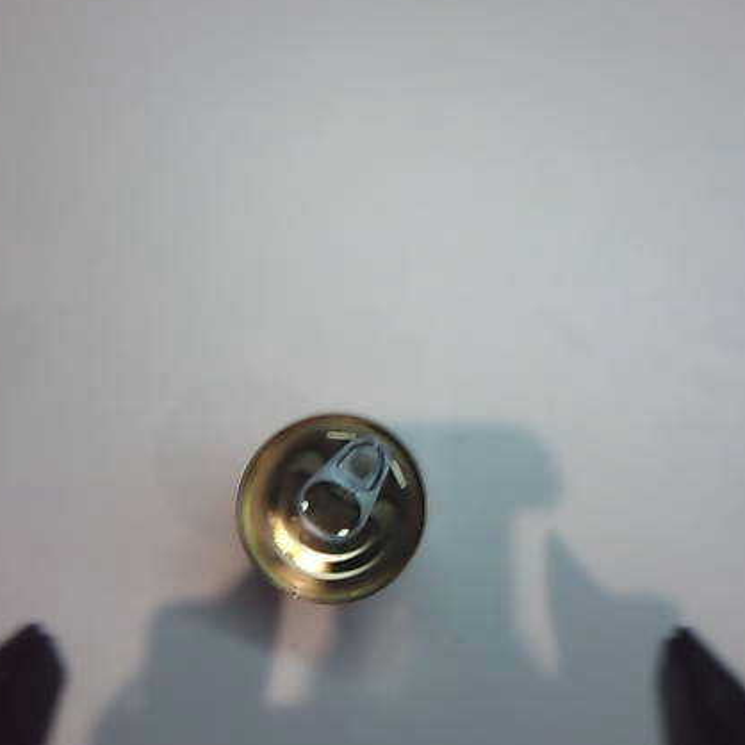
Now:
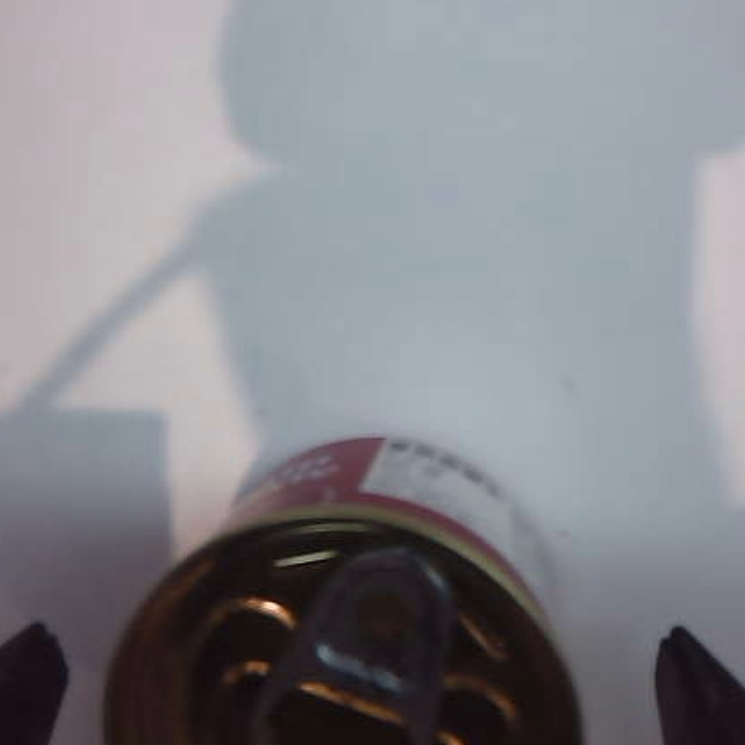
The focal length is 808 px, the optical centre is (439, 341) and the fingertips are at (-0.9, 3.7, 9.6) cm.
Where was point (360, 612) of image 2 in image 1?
[354, 460]
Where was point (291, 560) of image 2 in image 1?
[331, 434]
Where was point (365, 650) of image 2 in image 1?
[351, 473]
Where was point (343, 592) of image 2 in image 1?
[348, 451]
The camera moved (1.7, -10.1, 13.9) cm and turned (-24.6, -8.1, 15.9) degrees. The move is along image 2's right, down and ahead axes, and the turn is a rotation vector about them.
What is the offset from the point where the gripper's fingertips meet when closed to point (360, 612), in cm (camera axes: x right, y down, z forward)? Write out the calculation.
Match in image 1: (354, 460)
Lens distortion: small
With the camera's turn undone = (354, 460) rotated by (24.6, 8.1, -15.9) degrees = (455, 113)
Parallax in y = 113 - 612 = -499 px
Pixels from centre = 113 - 341 = -228 px
Depth = (focal length * move down - pixels from centre * move ahead) / parallax = (808 * (-10.1) - (-228) * 13.9) / (-499) = (-8160.8 - (-3169.2)) / (-499) = -4991.6 / (-499) = 10.0 cm
Right of the camera = (x - centre x) * depth / focal length = (360 - 439) * 10.0 / 808 = -1.0 cm
Down from the camera = (y - centre y) * depth / focal length = (612 - 341) * 10.0 / 808 = 3.4 cm
Offset = (right, down, depth) - fingertips = (-1.0, 3.4, 10.0) - (-0.9, 3.7, 9.6) = (-0.1, -0.3, 0.4) cm
Is that point where the fingertips would close? maybe
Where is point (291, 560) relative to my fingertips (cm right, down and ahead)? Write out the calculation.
Match in image 1: (331, 434)
Lens distortion: small
With the camera's turn undone = (331, 434) rotated by (24.6, 8.1, -15.9) degrees = (425, 94)
Parallax in y = 94 - 560 = -466 px
Pixels from centre = 94 - 341 = -247 px
Depth = (focal length * move down - pixels from centre * move ahead) / parallax = (808 * (-10.1) - (-247) * 13.9) / (-466) = (-8160.8 - (-3433.3)) / (-466) = -4727.5 / (-466) = 10.1 cm
Right of the camera = (x - centre x) * depth / focal length = (291 - 439) * 10.1 / 808 = -1.8 cm
Down from the camera = (y - centre y) * depth / focal length = (560 - 341) * 10.1 / 808 = 2.7 cm
Offset = (right, down, depth) - fingertips = (-1.8, 2.7, 10.1) - (-0.9, 3.7, 9.6) = (-0.9, -1.0, 0.5) cm
Is that point where the fingertips would close? maybe
